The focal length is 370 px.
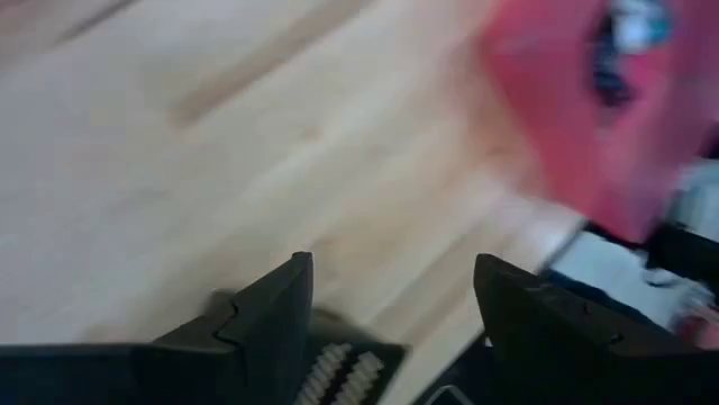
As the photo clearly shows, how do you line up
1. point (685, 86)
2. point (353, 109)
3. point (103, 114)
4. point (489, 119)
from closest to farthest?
point (103, 114), point (353, 109), point (489, 119), point (685, 86)

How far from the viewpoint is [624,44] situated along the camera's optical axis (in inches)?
10.97

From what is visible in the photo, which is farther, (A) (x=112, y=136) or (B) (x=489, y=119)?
(B) (x=489, y=119)

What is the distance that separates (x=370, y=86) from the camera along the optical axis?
0.197 m

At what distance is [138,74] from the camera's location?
0.137 metres

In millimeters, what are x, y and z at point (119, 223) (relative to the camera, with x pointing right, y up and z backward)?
(-103, -7, -152)

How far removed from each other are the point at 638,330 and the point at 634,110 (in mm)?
409

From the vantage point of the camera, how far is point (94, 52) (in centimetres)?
12.7

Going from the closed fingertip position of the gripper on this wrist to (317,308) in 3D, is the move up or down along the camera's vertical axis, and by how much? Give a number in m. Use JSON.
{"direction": "down", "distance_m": 0.048}

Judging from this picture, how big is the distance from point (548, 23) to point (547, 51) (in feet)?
0.046

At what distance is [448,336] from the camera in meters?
0.349

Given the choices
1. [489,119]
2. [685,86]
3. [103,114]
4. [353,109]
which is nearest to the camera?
[103,114]

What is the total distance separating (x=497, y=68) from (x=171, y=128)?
19.3cm

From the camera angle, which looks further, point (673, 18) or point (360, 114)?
point (673, 18)

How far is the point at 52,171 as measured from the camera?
5.23 inches

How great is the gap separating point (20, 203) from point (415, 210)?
0.667 feet

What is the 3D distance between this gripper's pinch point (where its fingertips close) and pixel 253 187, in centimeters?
10.0

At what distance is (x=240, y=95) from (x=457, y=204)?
180mm

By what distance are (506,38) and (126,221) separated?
0.707ft

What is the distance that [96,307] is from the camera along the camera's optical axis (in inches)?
6.26

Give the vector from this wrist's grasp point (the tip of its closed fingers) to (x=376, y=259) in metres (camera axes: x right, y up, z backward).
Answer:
(0.000, -0.018, -0.142)

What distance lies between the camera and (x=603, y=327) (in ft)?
0.206

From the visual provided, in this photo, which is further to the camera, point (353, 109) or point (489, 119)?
point (489, 119)

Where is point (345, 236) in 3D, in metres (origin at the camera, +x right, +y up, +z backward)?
(-0.011, -0.019, -0.227)

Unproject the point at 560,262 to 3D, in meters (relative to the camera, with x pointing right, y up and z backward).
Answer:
(0.242, -0.070, -0.445)

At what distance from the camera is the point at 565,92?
21.6 centimetres

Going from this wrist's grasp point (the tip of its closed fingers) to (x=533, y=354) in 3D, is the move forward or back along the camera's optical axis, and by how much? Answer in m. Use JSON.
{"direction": "back", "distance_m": 0.033}
